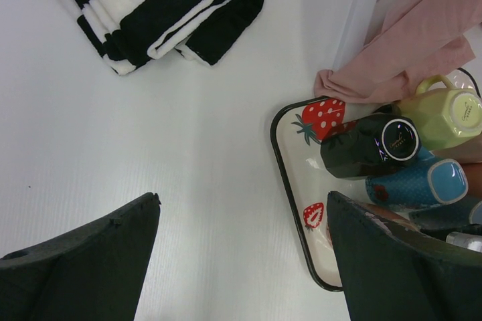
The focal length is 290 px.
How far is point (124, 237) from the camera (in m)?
0.104
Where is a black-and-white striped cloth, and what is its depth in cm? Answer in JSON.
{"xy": [135, 29], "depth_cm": 33.6}
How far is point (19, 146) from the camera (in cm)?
35.3
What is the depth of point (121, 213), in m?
0.110
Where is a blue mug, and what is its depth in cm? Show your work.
Position in the image: (427, 185)
Edge pixels: (378, 205), (459, 164)
Apparent span = √((459 - 378)² + (205 - 164)²) = 91 px
Actual span ≈ 11.2 cm
Depth = focal length × actual span / apparent span = 290 × 11.2 / 91 = 35.7 cm
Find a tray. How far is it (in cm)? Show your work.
Position in the image: (325, 112)
Edge pixels: (310, 272), (327, 97)
Apparent span = √((327 - 310)² + (272 - 97)²) = 176 px
Actual span ≈ 24.5 cm
Depth = focal length × actual span / apparent span = 290 × 24.5 / 176 = 40.4 cm
